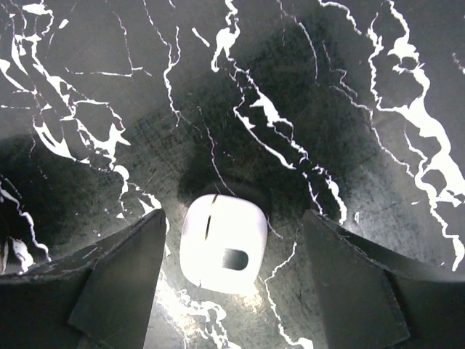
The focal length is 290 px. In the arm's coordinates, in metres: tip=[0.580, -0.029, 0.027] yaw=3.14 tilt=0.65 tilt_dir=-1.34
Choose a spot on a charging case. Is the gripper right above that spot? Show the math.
Charging case: pixel (220, 246)
Going straight down, the gripper lands at: (231, 214)
Gap right in the image: about -0.004 m
Gap up in the image: about -0.012 m
Image right, in the arm's axes = (cos(yaw), sin(yaw)) = (cos(3.14), sin(3.14)) = (-1.000, 0.002)
Image up, in the arm's axes = (-sin(yaw), cos(yaw)) = (-0.002, -1.000)
Move = gap right * image right + gap up * image up = -0.004 * (-1.000, 0.002) + (-0.012) * (-0.002, -1.000) = (0.004, 0.012) m
Target = tip + move = (0.580, -0.029) + (0.004, 0.012) = (0.584, -0.017) m
Distance to move = sqrt(0.004^2 + 0.012^2) = 0.013 m
Lined up (within 0.02 m)? 0.013 < 0.02, so yes
